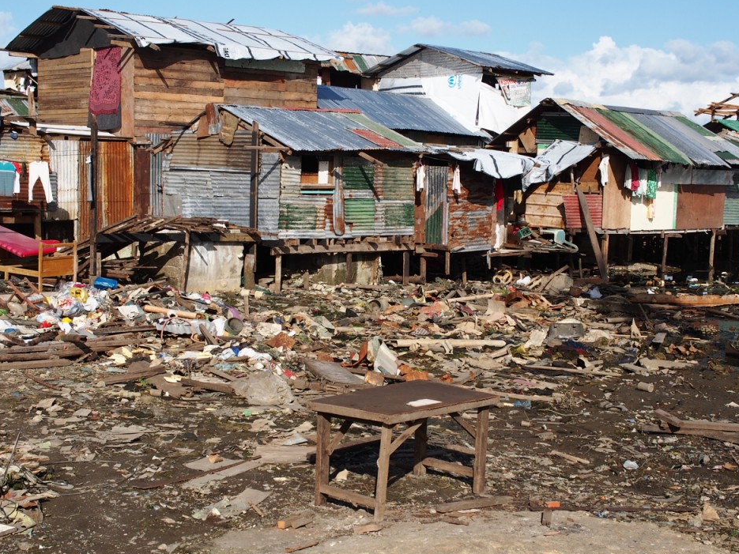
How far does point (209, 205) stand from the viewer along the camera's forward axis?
20178 mm

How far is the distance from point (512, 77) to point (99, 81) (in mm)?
15569

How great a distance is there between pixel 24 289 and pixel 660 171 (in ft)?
60.6

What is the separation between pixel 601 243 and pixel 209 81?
39.3ft

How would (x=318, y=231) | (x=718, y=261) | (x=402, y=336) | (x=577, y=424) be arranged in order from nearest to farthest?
(x=577, y=424)
(x=402, y=336)
(x=318, y=231)
(x=718, y=261)

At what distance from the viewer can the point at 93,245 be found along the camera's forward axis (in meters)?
17.6

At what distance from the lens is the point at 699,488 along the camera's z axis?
8.63 meters

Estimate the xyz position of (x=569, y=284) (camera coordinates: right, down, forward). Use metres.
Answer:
(5.19, 0.21, 23.09)

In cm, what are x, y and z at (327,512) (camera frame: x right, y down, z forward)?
(-35, 195, 733)

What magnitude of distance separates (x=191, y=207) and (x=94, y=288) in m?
4.18

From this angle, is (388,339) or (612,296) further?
(612,296)

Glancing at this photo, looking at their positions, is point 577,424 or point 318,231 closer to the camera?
point 577,424

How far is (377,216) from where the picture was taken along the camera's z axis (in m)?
22.1

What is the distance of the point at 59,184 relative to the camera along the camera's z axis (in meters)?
20.9

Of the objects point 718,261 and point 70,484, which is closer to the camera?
point 70,484

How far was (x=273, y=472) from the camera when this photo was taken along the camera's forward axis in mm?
8331

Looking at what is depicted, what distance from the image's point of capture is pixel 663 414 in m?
10.8

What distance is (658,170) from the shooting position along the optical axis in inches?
1044

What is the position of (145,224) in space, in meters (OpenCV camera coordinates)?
(-4.72, -1.10, 18.73)

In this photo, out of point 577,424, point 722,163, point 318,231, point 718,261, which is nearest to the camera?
point 577,424

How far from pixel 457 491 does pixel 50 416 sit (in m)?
4.83

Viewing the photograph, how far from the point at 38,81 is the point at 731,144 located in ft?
74.7

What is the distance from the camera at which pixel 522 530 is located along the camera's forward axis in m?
7.00
